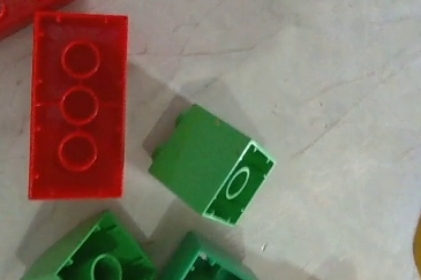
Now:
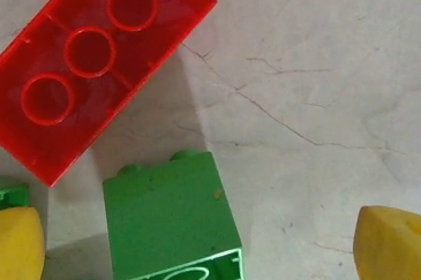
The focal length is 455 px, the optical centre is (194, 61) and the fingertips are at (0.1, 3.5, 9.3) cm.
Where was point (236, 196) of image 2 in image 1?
[230, 115]
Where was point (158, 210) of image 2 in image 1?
[192, 159]
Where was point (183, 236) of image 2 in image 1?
[217, 160]
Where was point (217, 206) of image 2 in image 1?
[222, 130]
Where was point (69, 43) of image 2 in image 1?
[63, 110]
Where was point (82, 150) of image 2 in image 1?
[122, 162]
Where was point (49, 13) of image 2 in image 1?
[36, 102]
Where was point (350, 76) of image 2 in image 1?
out of view
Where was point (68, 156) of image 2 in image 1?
[117, 172]
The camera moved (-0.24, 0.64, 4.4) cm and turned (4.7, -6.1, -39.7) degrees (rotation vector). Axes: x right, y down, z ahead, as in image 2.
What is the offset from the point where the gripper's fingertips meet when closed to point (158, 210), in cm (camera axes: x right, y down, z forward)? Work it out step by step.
Match in image 1: (192, 159)
Lens distortion: small
Without the rotation = (192, 159) rotated by (-4.7, 6.1, 39.7) degrees = (161, 187)
Disparity in y = 187 - 210 = -23 px
Pixels from centre = 187 - 61 = 126 px
Depth = (focal length * move down - pixels from centre * move ahead) / disparity = (455 * 0.64 - 126 * 4.4) / (-23) = (291.2 - 554.4) / (-23) = -263.2 / (-23) = 11.4 cm
Right of the camera = (x - centre x) * depth / focal length = (158 - 194) * 11.4 / 455 = -0.9 cm
Down from the camera = (y - centre y) * depth / focal length = (210 - 61) * 11.4 / 455 = 3.7 cm
Offset = (right, down, depth) - fingertips = (-0.9, 3.7, 11.4) - (0.1, 3.5, 9.3) = (-1.0, 0.2, 2.1) cm
Between the fingers? no
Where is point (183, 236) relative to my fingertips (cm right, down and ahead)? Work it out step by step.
Match in image 1: (217, 160)
Lens distortion: small
Without the rotation = (217, 160) rotated by (-4.7, 6.1, 39.7) degrees = (180, 205)
Disparity in y = 205 - 236 = -31 px
Pixels from centre = 205 - 61 = 144 px
Depth = (focal length * move down - pixels from centre * move ahead) / disparity = (455 * 0.64 - 144 * 4.4) / (-31) = (291.2 - 633.6) / (-31) = -342.4 / (-31) = 11.0 cm
Right of the camera = (x - centre x) * depth / focal length = (183 - 194) * 11.0 / 455 = -0.3 cm
Down from the camera = (y - centre y) * depth / focal length = (236 - 61) * 11.0 / 455 = 4.2 cm
Offset = (right, down, depth) - fingertips = (-0.3, 4.2, 11.0) - (0.1, 3.5, 9.3) = (-0.4, 0.7, 1.7) cm
Between the fingers? maybe
